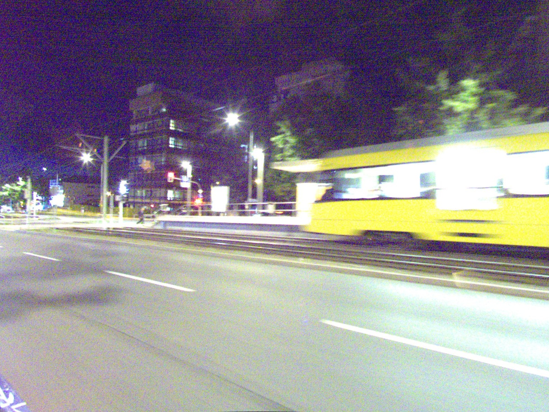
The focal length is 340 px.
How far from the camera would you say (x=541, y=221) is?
9257 millimetres

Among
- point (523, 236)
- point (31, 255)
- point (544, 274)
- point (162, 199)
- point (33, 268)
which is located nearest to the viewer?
point (544, 274)

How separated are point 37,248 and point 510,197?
16295 millimetres

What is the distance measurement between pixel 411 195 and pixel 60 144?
27.9 meters

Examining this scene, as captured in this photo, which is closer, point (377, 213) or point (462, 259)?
point (462, 259)

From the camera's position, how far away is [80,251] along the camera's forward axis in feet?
39.4

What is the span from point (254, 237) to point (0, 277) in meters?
12.6

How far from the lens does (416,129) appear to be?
2562 cm

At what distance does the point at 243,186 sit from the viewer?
53.1m

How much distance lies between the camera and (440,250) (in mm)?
11331

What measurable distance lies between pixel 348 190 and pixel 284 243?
4.08 metres

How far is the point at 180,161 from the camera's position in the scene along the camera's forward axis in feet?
256

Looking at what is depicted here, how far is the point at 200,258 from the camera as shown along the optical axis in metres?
9.99

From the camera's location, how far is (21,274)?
25.5 ft

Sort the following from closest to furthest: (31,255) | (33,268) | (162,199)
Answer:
(33,268) < (31,255) < (162,199)

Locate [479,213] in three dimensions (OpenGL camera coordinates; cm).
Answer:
(596, -21, -1020)

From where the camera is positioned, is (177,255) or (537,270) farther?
(177,255)

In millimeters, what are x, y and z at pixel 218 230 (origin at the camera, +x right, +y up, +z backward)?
(-3846, -1638, -23327)

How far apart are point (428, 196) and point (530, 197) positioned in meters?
2.60

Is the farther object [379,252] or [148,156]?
[148,156]

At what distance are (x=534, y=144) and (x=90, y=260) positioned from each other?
1276 centimetres

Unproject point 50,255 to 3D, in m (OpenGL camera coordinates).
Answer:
(-7.29, -1.57, -10.91)

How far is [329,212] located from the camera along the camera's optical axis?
13.6 meters
